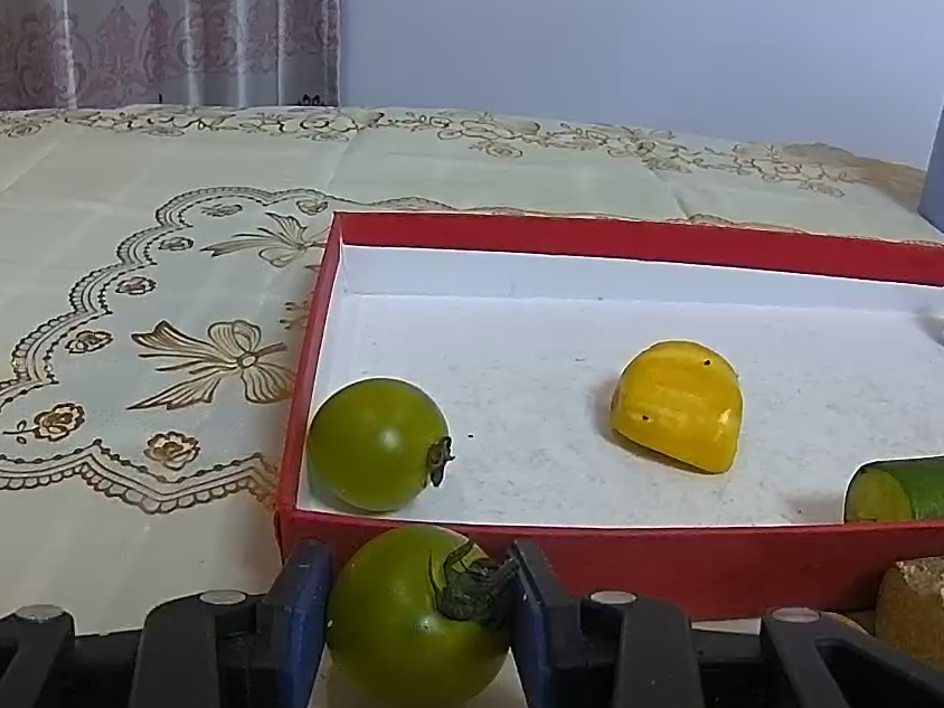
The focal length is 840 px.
Measured across, the yellow fruit at x=676, y=403 comes to 4.0 centimeters.
